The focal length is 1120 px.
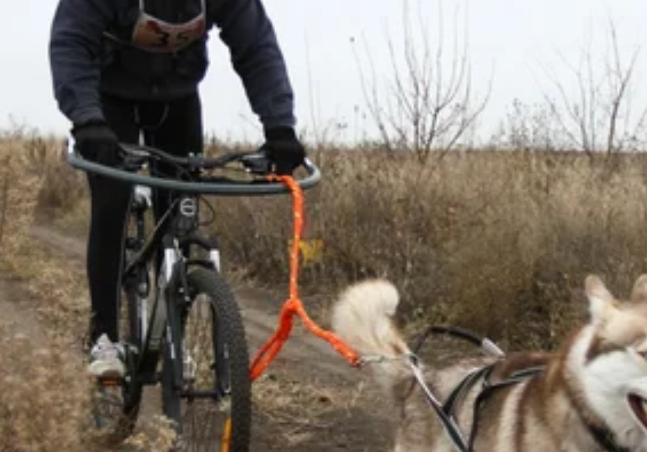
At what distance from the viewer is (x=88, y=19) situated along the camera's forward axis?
4740 mm

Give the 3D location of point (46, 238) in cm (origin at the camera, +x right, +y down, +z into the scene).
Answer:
(-334, 17, 1403)

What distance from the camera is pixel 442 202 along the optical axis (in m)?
9.77

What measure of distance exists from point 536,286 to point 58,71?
414 cm

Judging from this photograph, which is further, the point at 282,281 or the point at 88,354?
the point at 282,281

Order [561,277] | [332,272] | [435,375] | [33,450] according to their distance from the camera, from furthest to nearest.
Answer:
[332,272] → [561,277] → [435,375] → [33,450]

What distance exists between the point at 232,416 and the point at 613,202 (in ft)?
15.7

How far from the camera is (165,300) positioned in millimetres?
4627

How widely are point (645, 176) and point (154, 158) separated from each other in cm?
618

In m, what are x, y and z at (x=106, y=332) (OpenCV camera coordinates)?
(-0.97, 0.48, 5.12)

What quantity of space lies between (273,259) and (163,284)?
618 cm

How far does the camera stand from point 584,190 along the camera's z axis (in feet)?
28.4

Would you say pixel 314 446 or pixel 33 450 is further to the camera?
pixel 314 446

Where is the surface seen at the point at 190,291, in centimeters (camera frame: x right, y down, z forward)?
(-53, 26, 458)

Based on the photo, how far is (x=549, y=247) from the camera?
7.89 metres

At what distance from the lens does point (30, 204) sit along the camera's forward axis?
383 centimetres

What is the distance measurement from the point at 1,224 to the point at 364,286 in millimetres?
1298

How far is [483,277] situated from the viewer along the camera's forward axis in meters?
7.86

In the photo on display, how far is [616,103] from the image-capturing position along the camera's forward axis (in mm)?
10930

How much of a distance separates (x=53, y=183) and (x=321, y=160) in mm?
7381

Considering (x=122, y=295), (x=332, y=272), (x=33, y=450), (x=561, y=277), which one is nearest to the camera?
(x=33, y=450)

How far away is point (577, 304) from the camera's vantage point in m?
7.25

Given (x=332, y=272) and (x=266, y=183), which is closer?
(x=266, y=183)
